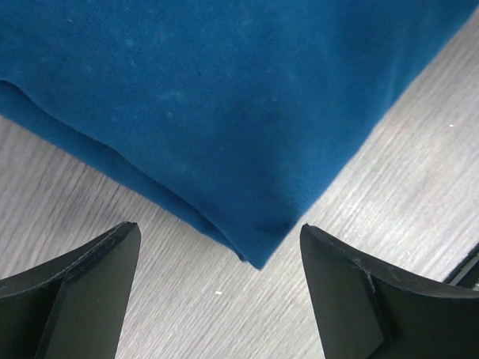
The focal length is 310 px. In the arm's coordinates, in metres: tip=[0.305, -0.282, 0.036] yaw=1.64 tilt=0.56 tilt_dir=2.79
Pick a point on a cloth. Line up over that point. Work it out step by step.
Cloth: pixel (226, 110)
Going straight down, the gripper lands at: (217, 226)
Gap right in the picture ≈ 0.004 m
Gap up in the picture ≈ 0.055 m
Picture right, in the arm's axes = (cos(yaw), sin(yaw)) = (cos(1.64), sin(1.64)) = (-0.069, 0.998)
Picture up, in the arm's axes = (-sin(yaw), cos(yaw)) = (-0.998, -0.069)
Move = gap right * picture right + gap up * picture up = 0.004 * (-0.069, 0.998) + 0.055 * (-0.998, -0.069) = (-0.055, 0.000) m
New position = tip + move = (0.305, -0.282) + (-0.055, 0.000) = (0.250, -0.282) m
Distance to move = sqrt((-0.055)^2 + 0.000^2) = 0.055 m
Already lined up (within 0.02 m)? 0.055 >= 0.02, so no
